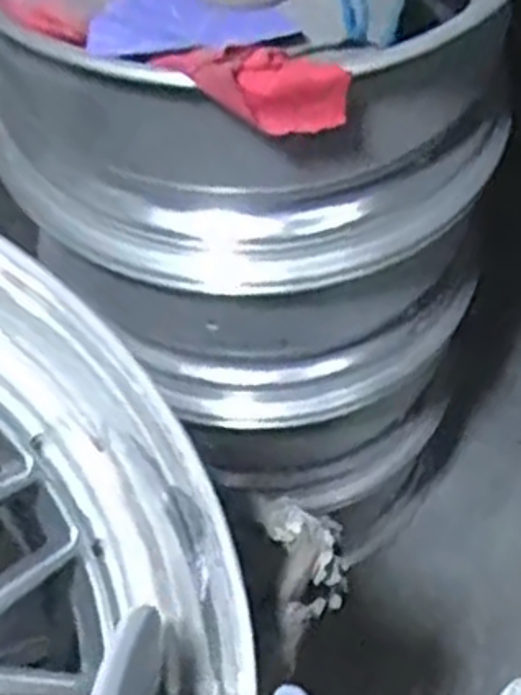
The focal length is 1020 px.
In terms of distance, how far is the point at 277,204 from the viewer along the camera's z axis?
832mm

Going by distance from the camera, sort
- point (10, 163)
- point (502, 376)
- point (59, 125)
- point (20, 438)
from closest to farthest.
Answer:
point (20, 438), point (59, 125), point (10, 163), point (502, 376)

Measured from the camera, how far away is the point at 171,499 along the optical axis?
0.551 meters

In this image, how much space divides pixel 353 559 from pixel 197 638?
803mm

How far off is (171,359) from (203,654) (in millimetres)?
496

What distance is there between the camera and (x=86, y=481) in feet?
1.879

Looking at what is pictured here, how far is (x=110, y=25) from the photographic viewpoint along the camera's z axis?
0.706 m

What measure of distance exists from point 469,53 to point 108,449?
1.403 feet

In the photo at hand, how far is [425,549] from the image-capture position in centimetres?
135.0

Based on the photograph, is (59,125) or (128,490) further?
(59,125)

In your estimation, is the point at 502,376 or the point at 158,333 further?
the point at 502,376

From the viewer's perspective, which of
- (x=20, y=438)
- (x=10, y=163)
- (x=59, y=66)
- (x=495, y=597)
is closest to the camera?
(x=20, y=438)

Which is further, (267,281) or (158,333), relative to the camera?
(158,333)

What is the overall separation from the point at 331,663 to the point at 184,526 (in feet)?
2.683

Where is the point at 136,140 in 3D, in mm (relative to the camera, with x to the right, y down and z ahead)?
(-92, -156, 790)

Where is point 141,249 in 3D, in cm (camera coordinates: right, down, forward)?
(-10.0, -8.2, 88.6)

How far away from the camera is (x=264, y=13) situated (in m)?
0.724

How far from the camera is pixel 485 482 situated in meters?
1.408

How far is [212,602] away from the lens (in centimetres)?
54.7

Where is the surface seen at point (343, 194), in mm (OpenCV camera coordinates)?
(67, -124, 826)

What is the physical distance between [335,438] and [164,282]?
0.342m

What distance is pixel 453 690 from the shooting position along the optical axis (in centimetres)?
128.8

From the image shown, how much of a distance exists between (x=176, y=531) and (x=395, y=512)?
2.784ft
